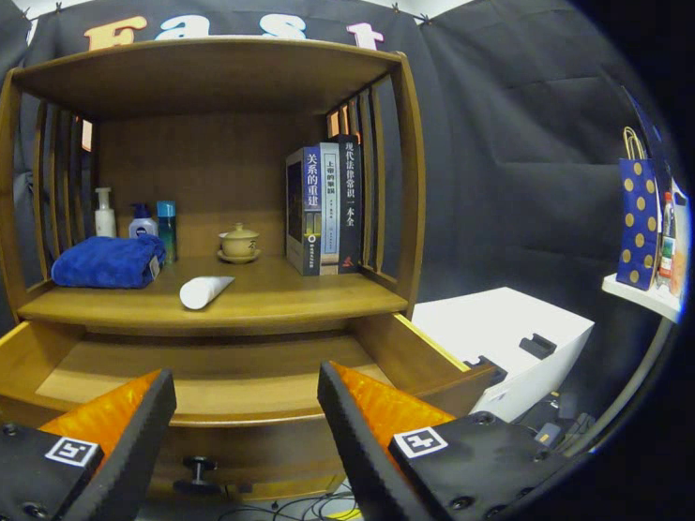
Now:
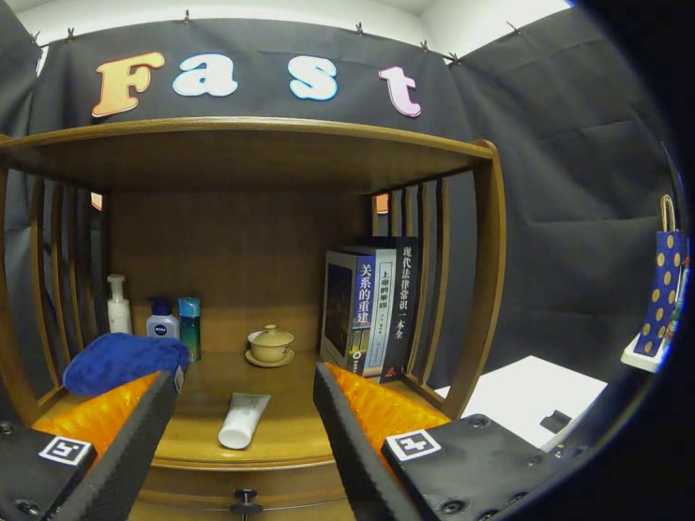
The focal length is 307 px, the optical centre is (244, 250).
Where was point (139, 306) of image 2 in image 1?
[123, 216]
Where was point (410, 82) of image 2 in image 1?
[378, 36]
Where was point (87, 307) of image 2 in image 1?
[77, 218]
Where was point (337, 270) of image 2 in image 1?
[293, 169]
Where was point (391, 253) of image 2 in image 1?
[334, 146]
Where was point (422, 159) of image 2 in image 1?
[352, 67]
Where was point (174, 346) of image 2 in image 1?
[152, 239]
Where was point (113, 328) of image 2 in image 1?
[100, 233]
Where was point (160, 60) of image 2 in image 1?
[143, 22]
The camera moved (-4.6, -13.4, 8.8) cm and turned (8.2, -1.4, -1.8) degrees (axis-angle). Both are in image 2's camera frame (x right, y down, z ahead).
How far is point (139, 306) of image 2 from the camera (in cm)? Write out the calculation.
Match in image 1: (123, 216)
Lens distortion: too large to triangulate
Depth ≈ 62.1 cm
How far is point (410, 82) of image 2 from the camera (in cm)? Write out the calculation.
Match in image 1: (378, 36)
Lens distortion: too large to triangulate
Depth ≈ 112.4 cm
